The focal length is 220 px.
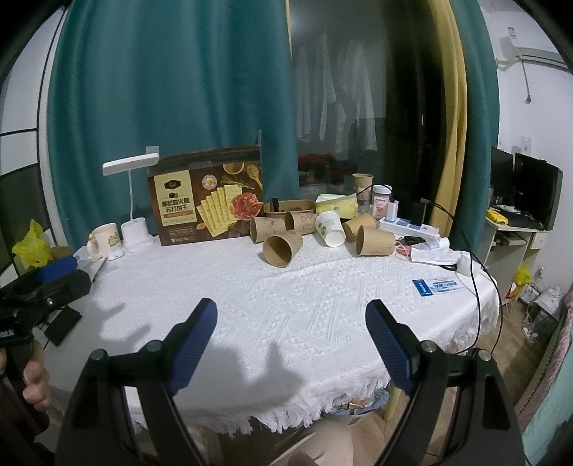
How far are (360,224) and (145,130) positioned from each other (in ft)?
2.383

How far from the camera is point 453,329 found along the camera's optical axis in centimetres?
29.7

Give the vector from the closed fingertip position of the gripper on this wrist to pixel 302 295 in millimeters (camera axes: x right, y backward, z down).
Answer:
(24, -272, 66)

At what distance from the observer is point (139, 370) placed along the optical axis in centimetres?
5.5

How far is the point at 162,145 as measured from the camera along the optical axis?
577 mm

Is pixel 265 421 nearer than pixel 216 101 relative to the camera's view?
Yes

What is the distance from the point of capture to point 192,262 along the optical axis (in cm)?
51.7

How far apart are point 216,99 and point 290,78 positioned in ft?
0.800

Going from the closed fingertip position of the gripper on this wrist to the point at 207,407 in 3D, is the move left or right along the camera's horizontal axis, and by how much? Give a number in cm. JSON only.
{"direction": "left", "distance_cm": 10.2}

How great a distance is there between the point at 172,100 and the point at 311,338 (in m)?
0.740

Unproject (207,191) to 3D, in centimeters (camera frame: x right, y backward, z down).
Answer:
(-22.6, -56.9, -13.4)

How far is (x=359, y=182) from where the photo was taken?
2.332 ft

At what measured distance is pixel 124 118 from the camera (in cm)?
48.5

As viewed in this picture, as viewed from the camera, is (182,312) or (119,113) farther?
(119,113)

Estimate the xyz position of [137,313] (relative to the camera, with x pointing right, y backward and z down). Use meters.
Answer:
(-0.298, -0.339, 0.144)

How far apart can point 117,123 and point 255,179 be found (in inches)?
21.08

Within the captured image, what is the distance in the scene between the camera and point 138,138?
21.17 inches

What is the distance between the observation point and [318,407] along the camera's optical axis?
25.5 cm

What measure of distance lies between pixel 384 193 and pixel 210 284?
588 millimetres

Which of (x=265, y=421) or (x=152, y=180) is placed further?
(x=152, y=180)

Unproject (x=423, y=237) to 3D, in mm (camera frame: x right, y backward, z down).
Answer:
(391, -550, -9)

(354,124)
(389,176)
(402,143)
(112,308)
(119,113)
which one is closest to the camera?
(112,308)

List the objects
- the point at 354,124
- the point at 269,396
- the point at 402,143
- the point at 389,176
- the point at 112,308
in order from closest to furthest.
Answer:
the point at 269,396 < the point at 112,308 < the point at 402,143 < the point at 389,176 < the point at 354,124

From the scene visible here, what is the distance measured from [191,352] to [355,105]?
1618 mm

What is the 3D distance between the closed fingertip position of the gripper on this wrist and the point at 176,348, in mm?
75

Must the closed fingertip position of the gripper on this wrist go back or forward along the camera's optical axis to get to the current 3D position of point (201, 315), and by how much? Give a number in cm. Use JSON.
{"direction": "back", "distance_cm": 3.3}

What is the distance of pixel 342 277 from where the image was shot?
1.460 feet
